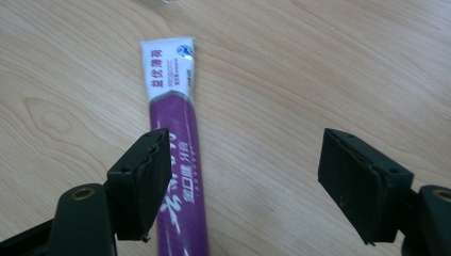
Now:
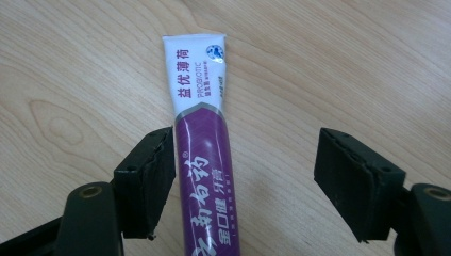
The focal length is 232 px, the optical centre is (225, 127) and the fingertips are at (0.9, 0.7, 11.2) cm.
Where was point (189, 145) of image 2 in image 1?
[160, 124]
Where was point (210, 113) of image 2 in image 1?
[179, 98]
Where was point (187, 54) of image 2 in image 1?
[160, 54]
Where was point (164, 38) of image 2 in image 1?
[141, 43]
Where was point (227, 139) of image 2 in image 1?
[194, 120]
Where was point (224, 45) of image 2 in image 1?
[193, 45]
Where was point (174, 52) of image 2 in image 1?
[149, 52]
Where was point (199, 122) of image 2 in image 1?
[169, 105]
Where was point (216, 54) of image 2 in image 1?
[185, 53]
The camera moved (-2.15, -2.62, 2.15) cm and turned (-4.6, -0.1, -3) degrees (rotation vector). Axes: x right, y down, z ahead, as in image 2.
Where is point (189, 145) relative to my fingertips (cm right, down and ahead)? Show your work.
Same point in image 1: (160, 124)
Lens distortion: small
With the camera's turn undone = (160, 124) rotated by (4.6, 0.1, 3) degrees = (161, 102)
Disparity in y = 102 − 145 = -43 px
Pixels from centre = 102 − 127 = -25 px
Depth = (focal length × move down − pixels from centre × move ahead) / disparity = (232 × (-2.62) − (-25) × 2.15) / (-43) = (-607.84 − (-53.75)) / (-43) = -554.09 / (-43) = 12.9 cm
Right of the camera = (x − centre x) × depth / focal length = (189 − 225) × 12.9 / 232 = -2.0 cm
Down from the camera = (y − centre y) × depth / focal length = (145 − 127) × 12.9 / 232 = 1.0 cm
From the fingertips = (right, down, depth) − fingertips = (-2.0, 1.0, 12.9) − (0.9, 0.7, 11.2) = (-2.9, 0.3, 1.7) cm
Would closing now pinch that exact spot? maybe
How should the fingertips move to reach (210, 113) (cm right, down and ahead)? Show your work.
Same point in image 1: (179, 98)
Lens distortion: small
With the camera's turn undone = (179, 98) rotated by (4.6, 0.1, 3) degrees = (181, 76)
Disparity in y = 76 − 113 = -37 px
Pixels from centre = 76 − 127 = -51 px
Depth = (focal length × move down − pixels from centre × move ahead) / disparity = (232 × (-2.62) − (-51) × 2.15) / (-37) = (-607.84 − (-109.65)) / (-37) = -498.19 / (-37) = 13.5 cm
Right of the camera = (x − centre x) × depth / focal length = (210 − 225) × 13.5 / 232 = -0.9 cm
Down from the camera = (y − centre y) × depth / focal length = (113 − 127) × 13.5 / 232 = -0.8 cm
From the fingertips = (right, down, depth) − fingertips = (-0.9, -0.8, 13.5) − (0.9, 0.7, 11.2) = (-1.8, -1.5, 2.3) cm
Would closing now pinch that exact spot? no
